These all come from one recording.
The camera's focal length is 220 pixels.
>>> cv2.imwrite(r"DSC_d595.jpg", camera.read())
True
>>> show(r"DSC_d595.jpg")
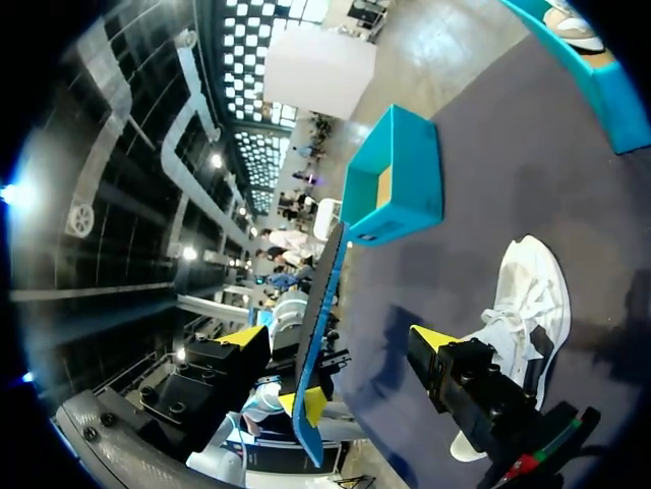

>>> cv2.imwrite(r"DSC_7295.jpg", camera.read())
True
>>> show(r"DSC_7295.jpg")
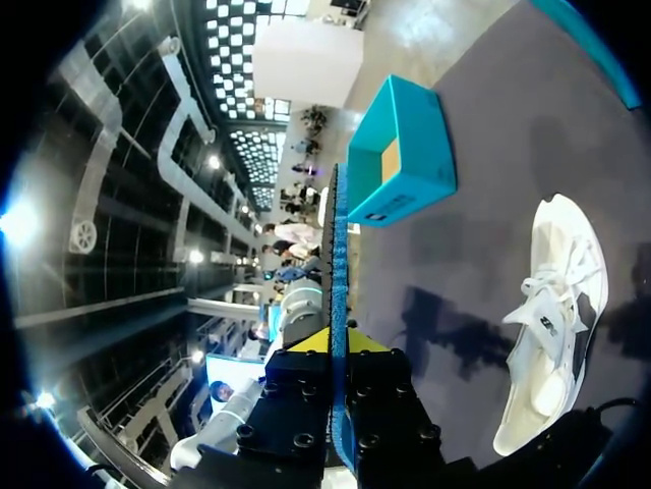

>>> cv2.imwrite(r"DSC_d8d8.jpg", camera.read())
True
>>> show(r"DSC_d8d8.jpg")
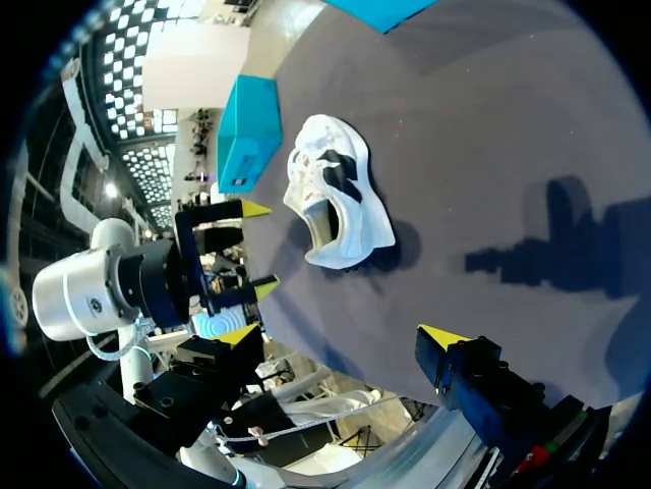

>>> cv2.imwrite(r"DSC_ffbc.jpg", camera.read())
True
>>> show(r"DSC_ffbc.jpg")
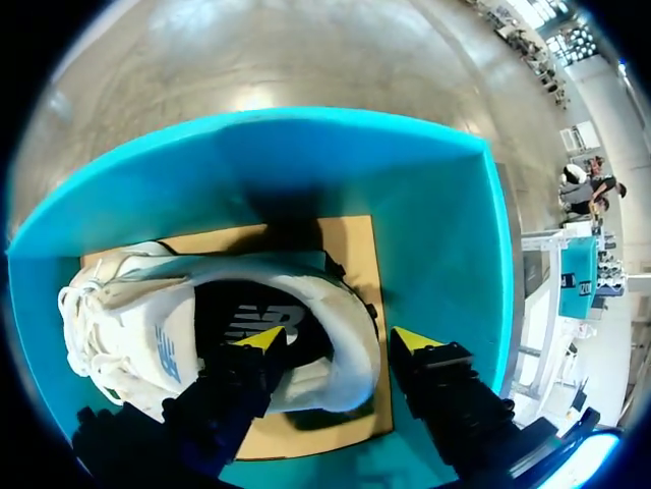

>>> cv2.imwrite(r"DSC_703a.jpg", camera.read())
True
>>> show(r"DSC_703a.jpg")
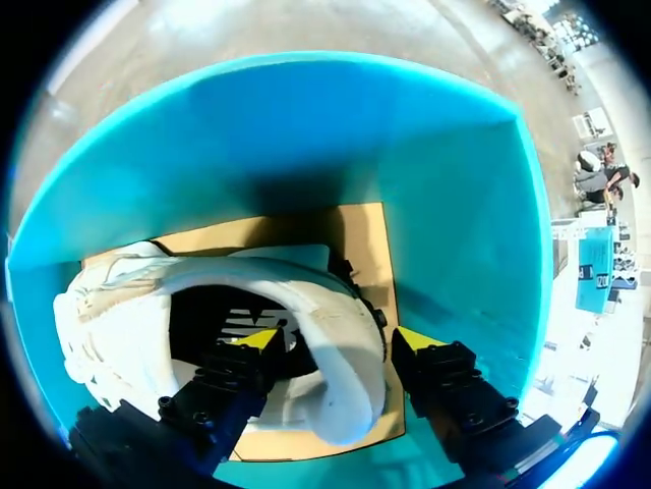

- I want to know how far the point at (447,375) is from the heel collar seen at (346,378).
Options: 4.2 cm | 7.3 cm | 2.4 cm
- 4.2 cm
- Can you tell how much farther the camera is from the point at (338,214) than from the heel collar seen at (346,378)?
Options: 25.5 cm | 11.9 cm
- 11.9 cm
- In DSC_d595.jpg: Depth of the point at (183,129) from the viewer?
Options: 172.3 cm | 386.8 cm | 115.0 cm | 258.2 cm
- 386.8 cm
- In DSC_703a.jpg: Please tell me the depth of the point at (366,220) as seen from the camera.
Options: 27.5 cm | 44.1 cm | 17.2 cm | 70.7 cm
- 17.2 cm
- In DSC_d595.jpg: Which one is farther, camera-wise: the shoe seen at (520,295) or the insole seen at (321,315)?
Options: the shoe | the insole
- the shoe
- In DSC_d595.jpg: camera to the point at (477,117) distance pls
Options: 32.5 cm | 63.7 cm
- 32.5 cm
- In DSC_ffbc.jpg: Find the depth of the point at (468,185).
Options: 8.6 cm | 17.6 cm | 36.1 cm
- 8.6 cm
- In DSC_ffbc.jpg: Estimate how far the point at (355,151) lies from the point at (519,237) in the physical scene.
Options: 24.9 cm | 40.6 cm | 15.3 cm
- 40.6 cm
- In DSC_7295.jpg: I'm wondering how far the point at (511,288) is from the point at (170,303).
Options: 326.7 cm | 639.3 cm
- 639.3 cm
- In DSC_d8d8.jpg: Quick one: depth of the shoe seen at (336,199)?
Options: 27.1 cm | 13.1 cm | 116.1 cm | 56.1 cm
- 27.1 cm
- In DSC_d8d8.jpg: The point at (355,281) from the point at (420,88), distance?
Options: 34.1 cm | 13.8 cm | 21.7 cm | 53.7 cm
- 34.1 cm
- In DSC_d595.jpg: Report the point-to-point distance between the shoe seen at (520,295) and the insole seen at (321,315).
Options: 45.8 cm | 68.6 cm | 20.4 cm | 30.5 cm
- 20.4 cm
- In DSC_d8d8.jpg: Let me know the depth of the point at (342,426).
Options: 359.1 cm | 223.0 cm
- 223.0 cm
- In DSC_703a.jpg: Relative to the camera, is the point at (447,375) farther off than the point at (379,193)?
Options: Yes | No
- No
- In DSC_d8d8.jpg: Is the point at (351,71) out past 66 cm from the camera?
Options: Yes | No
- No
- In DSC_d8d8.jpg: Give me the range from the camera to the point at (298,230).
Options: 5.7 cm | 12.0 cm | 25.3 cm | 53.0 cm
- 53.0 cm
